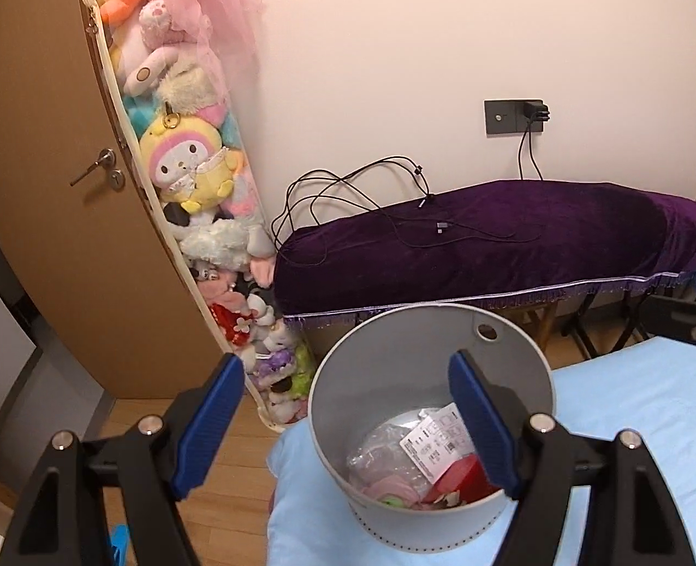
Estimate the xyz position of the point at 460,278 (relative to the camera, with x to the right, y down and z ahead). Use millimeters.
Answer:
(230, -7, 655)

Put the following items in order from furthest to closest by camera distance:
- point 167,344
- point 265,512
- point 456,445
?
point 167,344 > point 265,512 > point 456,445

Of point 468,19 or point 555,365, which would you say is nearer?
point 468,19

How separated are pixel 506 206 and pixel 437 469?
58.6 cm

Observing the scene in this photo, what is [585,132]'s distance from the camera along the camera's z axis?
69.2 centimetres

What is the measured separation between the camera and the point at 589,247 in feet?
1.984

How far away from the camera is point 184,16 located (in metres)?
0.408

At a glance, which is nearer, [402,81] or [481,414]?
[481,414]

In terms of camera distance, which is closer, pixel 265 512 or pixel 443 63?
pixel 443 63

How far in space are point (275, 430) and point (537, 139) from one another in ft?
4.095

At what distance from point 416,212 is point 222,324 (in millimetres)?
546

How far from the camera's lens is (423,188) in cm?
82.0

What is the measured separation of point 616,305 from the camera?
1.096 meters

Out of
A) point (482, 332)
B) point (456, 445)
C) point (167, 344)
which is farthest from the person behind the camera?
point (167, 344)

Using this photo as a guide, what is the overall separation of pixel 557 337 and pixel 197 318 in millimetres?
1324

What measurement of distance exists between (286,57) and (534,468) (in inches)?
32.74

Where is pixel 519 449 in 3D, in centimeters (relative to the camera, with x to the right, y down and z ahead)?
(4.4, 4.3, 7.1)

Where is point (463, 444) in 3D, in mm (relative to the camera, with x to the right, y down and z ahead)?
(182, 256, 463)

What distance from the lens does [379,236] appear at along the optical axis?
759 mm

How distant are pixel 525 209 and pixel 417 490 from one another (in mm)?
630

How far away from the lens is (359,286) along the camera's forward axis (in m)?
0.686

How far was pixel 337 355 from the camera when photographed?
33.5 cm

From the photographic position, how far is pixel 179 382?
119.9 cm
